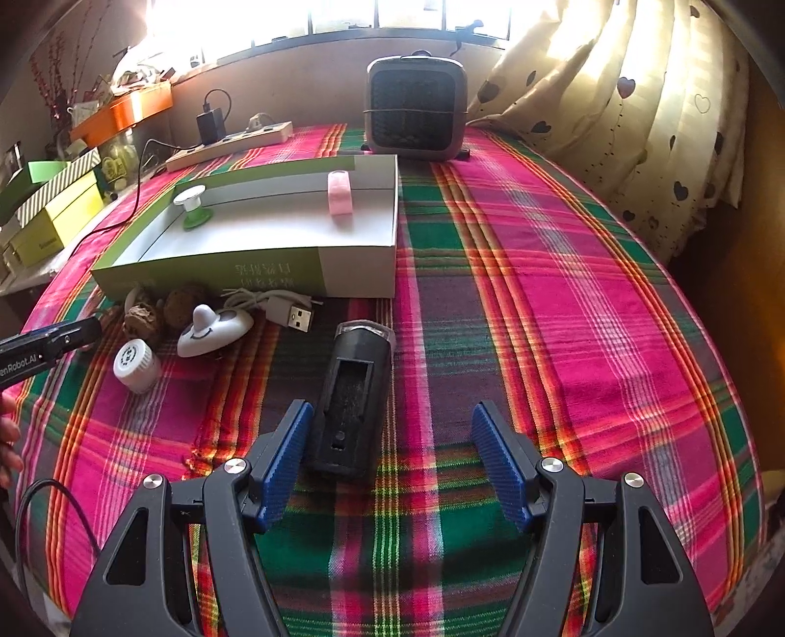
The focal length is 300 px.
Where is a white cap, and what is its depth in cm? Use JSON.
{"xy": [137, 368], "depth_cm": 11.6}
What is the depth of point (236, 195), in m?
0.255
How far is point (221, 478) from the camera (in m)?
0.065
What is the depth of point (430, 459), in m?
0.112
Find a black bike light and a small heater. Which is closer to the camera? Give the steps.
Black bike light: pixel (344, 441), depth ≈ 10.3 cm
Small heater: pixel (415, 96), depth ≈ 25.8 cm
Depths: 10.3 < 25.8
Closer: black bike light
